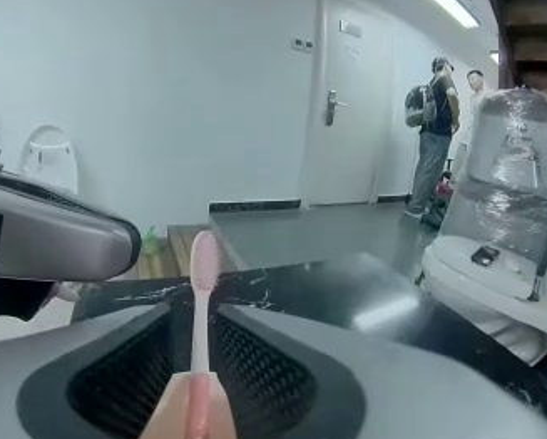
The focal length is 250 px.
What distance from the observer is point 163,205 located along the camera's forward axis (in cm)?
195.1

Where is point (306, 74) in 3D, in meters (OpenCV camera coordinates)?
(0.361, -1.282, 2.122)

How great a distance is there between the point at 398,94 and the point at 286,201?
1.859 metres

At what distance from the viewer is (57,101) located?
1237mm

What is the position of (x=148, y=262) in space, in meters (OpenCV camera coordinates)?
(-0.882, 0.331, 1.661)

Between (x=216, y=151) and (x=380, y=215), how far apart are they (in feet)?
6.411

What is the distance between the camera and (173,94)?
64.79 inches

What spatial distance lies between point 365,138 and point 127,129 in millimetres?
2390

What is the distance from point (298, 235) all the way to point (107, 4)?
93.34 inches

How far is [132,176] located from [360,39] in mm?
2582

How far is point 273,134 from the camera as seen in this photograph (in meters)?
2.186

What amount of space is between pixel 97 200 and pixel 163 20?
4.965 feet

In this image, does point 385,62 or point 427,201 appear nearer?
point 385,62

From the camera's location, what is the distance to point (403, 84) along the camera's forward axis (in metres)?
2.752

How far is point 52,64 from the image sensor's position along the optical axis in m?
1.117

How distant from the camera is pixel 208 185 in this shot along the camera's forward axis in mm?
2078

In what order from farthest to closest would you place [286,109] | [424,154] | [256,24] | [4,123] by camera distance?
[424,154]
[286,109]
[256,24]
[4,123]

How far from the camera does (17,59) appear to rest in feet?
3.137

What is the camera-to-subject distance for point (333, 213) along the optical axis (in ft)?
8.928

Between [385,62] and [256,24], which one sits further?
[385,62]

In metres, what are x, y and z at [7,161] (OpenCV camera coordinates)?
(-1.969, -0.394, 1.177)

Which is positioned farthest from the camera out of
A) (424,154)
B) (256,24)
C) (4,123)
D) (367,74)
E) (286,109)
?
(424,154)
